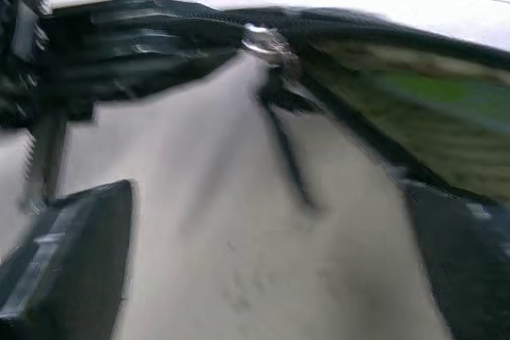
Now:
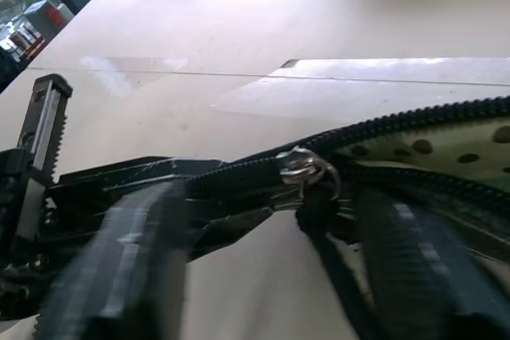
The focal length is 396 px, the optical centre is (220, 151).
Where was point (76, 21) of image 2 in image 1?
out of view
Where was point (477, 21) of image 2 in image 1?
out of view
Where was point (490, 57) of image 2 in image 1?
out of view
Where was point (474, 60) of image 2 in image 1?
out of view
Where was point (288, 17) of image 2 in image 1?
out of view
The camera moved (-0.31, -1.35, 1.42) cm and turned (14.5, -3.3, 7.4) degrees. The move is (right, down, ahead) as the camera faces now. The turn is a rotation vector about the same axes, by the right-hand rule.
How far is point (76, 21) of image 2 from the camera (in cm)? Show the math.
Match in image 1: out of view, so can't triangulate
Estimated depth ≈ 59.9 cm
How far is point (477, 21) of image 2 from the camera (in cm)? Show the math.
Match in image 1: out of view, so can't triangulate
Estimated depth ≈ 22.7 cm
